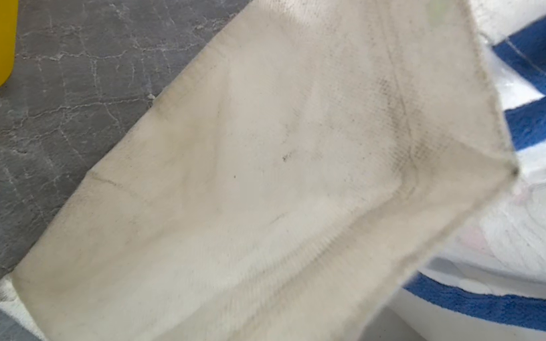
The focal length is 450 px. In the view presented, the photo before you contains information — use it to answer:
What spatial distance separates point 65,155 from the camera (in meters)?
0.254

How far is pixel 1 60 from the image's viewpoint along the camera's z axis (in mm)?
207

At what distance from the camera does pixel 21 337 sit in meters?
0.239

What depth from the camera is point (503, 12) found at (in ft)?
0.385

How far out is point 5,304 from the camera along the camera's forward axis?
0.232 m

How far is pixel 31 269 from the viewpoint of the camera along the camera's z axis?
0.704 feet

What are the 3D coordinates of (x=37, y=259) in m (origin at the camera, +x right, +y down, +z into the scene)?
(-0.109, 0.037, 0.211)

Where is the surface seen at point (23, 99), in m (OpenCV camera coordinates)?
(-0.139, -0.038, 0.245)

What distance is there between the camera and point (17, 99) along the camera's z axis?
0.243 metres

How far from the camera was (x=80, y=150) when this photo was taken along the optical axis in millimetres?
259

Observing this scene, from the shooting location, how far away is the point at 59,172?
0.252 meters
